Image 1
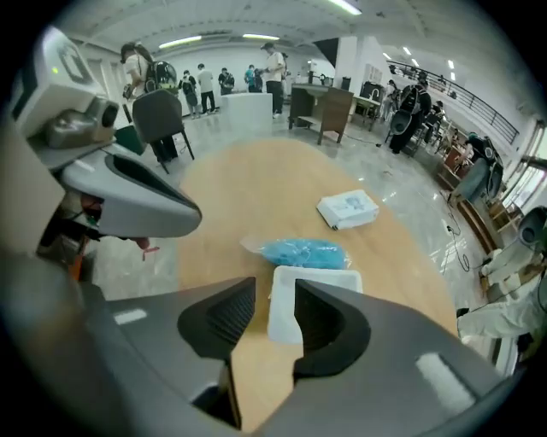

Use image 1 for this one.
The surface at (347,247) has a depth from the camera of 0.21 m.
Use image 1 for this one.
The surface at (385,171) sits 1.28 m from the camera.
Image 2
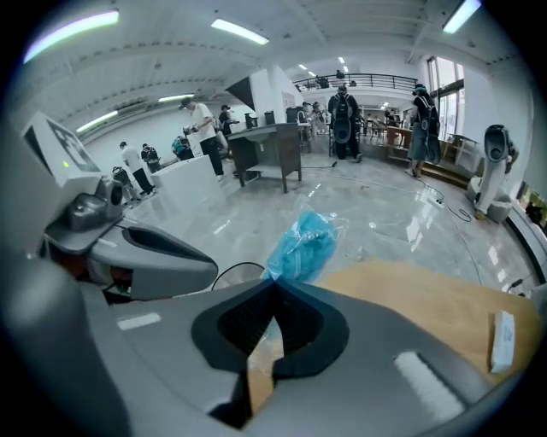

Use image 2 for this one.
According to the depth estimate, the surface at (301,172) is 1.68 m from the camera.
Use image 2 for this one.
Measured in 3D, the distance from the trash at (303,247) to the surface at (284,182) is 1.35 m.
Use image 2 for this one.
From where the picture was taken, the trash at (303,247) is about 0.11 m away.
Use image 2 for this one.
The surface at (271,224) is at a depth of 1.06 m.
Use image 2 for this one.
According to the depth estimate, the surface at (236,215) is 1.26 m from the camera.
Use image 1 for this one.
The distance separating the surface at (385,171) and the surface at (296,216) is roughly 1.75 m.
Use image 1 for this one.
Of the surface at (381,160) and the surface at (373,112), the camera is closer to the surface at (381,160).
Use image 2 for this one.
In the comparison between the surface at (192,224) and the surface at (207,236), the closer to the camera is the surface at (207,236).
